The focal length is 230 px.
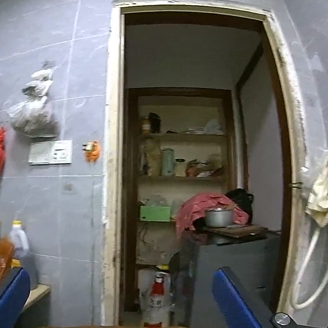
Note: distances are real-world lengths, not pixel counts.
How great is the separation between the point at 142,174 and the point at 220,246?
1125 millimetres

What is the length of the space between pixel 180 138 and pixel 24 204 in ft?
5.315

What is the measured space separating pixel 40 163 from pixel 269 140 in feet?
4.336

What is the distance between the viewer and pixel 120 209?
2.630ft

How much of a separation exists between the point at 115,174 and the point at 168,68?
1676 millimetres

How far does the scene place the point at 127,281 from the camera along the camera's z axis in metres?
1.862

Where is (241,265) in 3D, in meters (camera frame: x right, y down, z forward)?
(0.422, 0.498, 1.080)

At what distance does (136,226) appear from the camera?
1.966m

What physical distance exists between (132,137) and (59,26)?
1.282 m

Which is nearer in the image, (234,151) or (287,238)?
(287,238)

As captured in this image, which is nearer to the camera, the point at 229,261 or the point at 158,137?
the point at 229,261

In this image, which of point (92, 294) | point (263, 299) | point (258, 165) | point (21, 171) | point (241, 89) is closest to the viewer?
point (92, 294)

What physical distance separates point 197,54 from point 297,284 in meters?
1.939

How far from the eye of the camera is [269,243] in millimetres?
1118

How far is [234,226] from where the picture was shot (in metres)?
1.347

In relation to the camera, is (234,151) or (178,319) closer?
(178,319)

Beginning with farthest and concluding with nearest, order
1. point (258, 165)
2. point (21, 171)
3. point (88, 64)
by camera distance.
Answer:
point (258, 165)
point (88, 64)
point (21, 171)

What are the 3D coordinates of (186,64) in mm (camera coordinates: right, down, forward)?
(247, -979, 2142)

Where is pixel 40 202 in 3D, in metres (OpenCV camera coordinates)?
(-0.444, 0.128, 0.750)

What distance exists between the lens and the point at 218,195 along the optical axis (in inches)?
70.02

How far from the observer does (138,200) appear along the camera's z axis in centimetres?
207.3

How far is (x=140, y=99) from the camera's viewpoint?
218.4cm

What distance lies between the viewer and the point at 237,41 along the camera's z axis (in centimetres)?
152.6
